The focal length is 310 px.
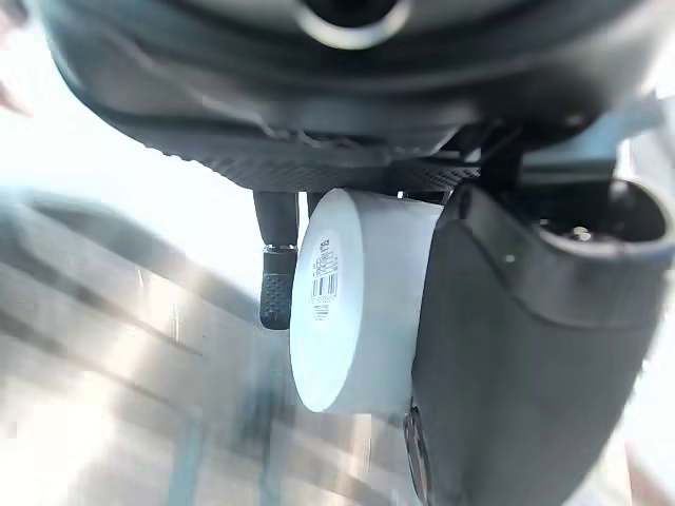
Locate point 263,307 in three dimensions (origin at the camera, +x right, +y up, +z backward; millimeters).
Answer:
(-40, -17, -143)

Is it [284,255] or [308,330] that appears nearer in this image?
[308,330]

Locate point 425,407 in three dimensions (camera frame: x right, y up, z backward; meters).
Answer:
(0.016, -0.031, -0.070)

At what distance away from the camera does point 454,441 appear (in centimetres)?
6.0

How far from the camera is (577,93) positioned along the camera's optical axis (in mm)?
42

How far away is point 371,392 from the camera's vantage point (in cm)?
7.5

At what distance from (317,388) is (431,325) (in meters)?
0.038

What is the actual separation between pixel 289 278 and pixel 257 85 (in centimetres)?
10.3

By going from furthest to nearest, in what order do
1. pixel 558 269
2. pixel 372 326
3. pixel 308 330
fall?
pixel 308 330
pixel 372 326
pixel 558 269

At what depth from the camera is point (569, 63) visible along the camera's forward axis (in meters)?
0.039

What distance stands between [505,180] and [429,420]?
0.050m

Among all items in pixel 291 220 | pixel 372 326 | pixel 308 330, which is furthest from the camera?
pixel 291 220

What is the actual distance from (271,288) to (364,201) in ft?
0.248

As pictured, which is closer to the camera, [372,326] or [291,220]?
[372,326]

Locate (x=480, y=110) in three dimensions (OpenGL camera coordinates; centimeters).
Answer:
(1.8, 2.3, -4.5)

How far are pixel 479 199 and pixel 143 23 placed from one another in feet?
0.171

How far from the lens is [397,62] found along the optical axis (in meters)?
0.041

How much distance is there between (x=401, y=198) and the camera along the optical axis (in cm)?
9.2

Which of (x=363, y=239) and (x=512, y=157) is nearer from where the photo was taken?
(x=512, y=157)

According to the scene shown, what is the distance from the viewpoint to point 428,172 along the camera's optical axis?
7.4cm

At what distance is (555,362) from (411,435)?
1.68 inches

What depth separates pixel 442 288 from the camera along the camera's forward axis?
0.204ft

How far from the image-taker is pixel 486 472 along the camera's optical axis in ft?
0.182
